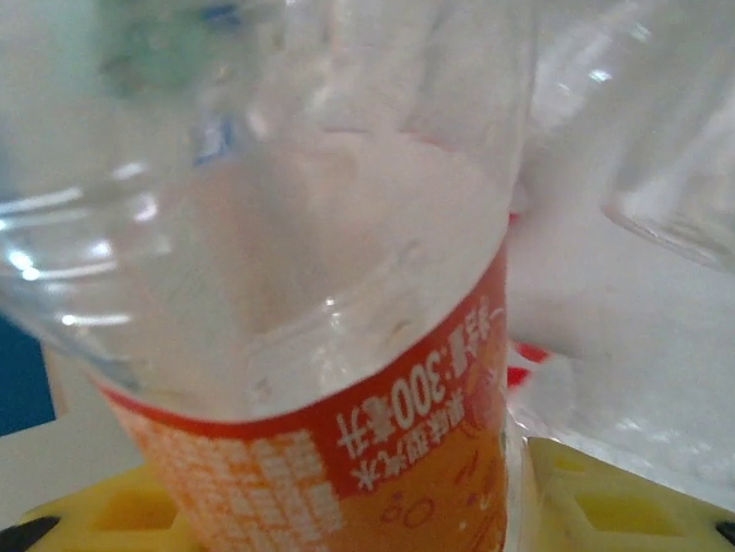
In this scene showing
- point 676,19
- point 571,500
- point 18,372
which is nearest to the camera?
point 571,500

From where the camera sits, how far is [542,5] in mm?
254

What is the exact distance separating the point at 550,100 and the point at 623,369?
0.473 feet

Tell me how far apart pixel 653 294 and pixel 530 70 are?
13.1 centimetres

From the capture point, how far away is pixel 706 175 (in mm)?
213

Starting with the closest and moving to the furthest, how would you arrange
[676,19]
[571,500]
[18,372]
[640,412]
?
1. [571,500]
2. [676,19]
3. [640,412]
4. [18,372]

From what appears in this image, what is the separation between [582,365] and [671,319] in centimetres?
5.3

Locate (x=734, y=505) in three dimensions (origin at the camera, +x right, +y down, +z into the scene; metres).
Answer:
(0.171, 0.107, 0.223)

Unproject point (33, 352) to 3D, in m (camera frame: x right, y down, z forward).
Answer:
(-0.464, 0.107, 0.694)

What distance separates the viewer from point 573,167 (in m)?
0.255

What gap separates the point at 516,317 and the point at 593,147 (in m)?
0.103

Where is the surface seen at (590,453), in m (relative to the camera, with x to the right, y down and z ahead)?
(0.124, 0.099, 0.270)

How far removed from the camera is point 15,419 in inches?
26.61

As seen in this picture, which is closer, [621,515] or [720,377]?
[621,515]

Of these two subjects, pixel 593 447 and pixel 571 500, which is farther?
pixel 593 447

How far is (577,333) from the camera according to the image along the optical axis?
266 mm

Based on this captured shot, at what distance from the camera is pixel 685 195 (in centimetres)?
22.0

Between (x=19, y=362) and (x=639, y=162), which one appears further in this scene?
(x=19, y=362)

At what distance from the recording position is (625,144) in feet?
0.771

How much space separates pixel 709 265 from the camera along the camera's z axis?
0.217 meters

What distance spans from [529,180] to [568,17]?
82 millimetres

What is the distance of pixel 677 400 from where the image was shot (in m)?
0.234
